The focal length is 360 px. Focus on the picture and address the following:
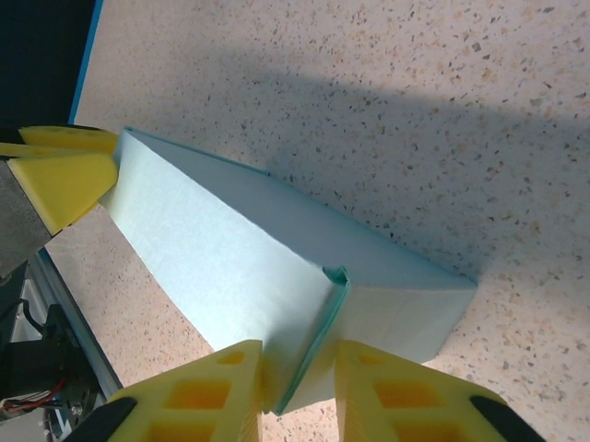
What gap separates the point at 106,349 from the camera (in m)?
0.400

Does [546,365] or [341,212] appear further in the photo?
[341,212]

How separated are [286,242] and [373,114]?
13.2cm

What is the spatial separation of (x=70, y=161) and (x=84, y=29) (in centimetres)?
62.9

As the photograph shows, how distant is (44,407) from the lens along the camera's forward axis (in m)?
0.455

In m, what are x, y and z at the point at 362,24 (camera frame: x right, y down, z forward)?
(0.039, -0.119, 0.213)

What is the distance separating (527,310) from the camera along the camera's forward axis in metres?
0.141

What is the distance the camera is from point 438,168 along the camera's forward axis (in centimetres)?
17.2

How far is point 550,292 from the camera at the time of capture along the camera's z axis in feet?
0.450

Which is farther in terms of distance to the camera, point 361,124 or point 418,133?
point 361,124

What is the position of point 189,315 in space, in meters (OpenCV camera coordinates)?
(-0.035, 0.029, 0.116)

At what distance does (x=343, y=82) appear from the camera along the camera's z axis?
218mm

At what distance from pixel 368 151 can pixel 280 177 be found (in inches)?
2.65

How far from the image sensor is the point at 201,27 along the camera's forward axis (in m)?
0.343

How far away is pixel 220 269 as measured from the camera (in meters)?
0.109

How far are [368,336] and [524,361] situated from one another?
8.3 cm

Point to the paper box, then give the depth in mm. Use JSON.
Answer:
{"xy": [213, 250], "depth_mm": 113}

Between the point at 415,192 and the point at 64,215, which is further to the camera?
the point at 415,192
